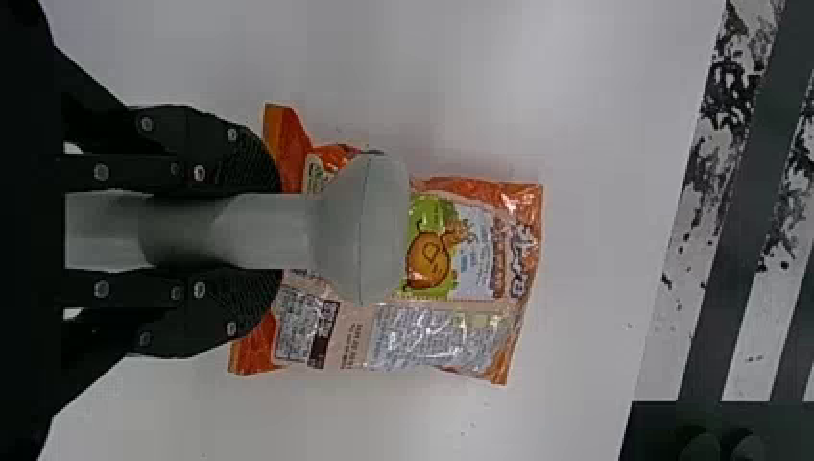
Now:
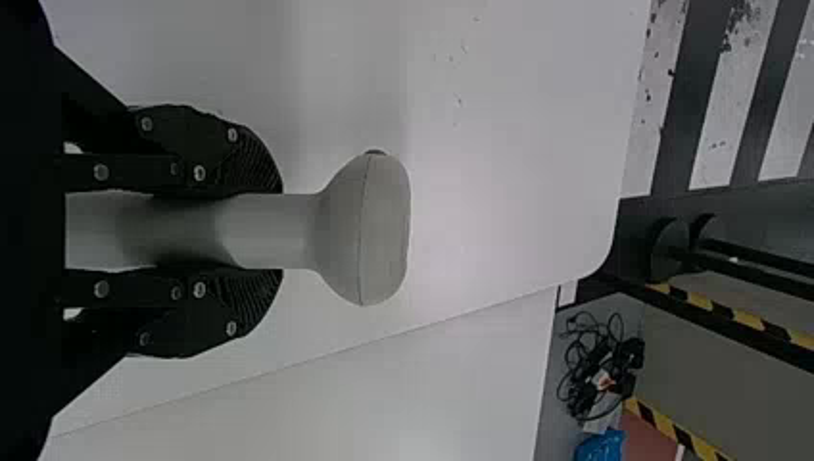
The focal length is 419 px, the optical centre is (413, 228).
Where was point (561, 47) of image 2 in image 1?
[555, 413]
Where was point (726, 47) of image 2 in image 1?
[762, 267]
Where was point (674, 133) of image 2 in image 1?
[705, 343]
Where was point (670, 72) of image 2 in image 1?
[703, 285]
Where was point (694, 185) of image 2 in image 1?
[727, 397]
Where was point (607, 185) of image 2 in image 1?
out of view
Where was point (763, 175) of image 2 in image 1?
[808, 396]
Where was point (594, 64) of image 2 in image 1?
[583, 421]
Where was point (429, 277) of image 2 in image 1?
out of view
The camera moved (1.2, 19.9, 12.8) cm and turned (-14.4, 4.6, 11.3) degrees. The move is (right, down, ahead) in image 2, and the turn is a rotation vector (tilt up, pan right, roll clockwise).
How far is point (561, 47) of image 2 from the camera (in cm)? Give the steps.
Same point in image 1: (555, 413)
Lens distortion: small
Corrected for the turn = (555, 413) rotated by (14.4, -4.6, -11.3) degrees = (531, 271)
Disparity in y = 271 - 47 = 224 px
Pixels from centre = 271 - 228 = 43 px
Depth = (focal length * move down - pixels from centre * move ahead) / disparity = (419 * 19.9 - 43 * 12.8) / 224 = (8338.1 - 550.4) / 224 = 7787.7 / 224 = 34.8 cm
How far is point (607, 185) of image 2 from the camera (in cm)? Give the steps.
Same point in image 1: out of view, so can't triangulate
Depth ~ 42.6 cm
